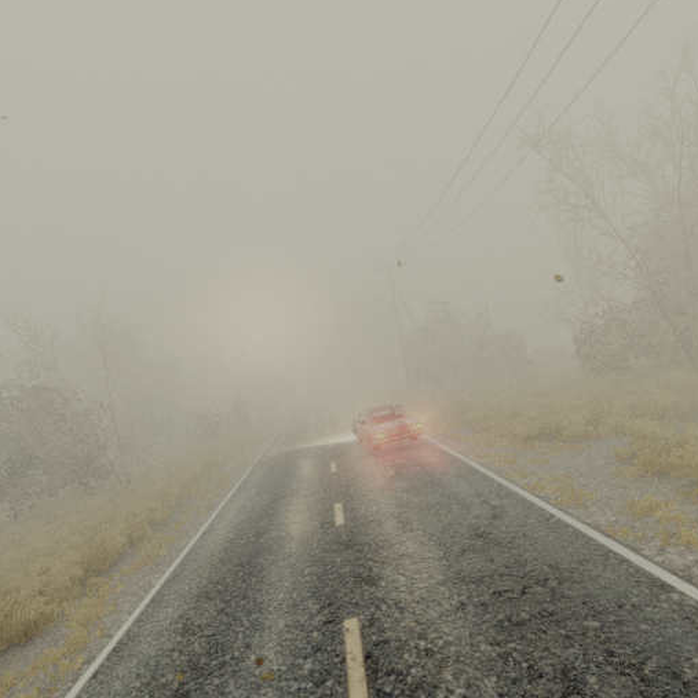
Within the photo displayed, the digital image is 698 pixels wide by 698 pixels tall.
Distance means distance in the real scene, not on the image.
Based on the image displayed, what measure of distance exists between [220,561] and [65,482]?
57.1 feet

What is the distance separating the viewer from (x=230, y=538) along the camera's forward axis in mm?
9479

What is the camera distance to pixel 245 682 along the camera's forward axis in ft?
14.6

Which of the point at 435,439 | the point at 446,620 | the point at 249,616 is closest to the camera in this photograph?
the point at 446,620

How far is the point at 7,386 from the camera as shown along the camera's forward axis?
824 inches

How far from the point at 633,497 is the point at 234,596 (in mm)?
6675

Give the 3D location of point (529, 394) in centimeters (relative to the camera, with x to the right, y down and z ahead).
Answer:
(841, 227, 2130)

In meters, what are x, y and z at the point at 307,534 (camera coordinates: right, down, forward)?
(-0.84, 3.76, 8.53)

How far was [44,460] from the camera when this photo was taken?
20.5m

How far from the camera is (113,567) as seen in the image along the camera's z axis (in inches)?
390

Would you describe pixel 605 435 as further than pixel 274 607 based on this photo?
Yes

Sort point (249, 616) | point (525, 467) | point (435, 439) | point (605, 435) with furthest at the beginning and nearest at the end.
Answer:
point (435, 439) > point (605, 435) > point (525, 467) > point (249, 616)

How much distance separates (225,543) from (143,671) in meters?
4.21

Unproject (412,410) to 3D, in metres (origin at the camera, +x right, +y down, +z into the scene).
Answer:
(3.76, 3.91, 26.88)

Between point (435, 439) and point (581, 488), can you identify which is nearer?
point (581, 488)

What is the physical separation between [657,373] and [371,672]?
63.9ft

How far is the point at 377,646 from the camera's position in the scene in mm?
4612

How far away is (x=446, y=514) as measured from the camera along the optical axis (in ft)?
26.8

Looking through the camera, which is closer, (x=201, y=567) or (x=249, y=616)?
(x=249, y=616)

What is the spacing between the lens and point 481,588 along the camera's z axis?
5.41 meters

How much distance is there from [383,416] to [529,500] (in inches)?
379
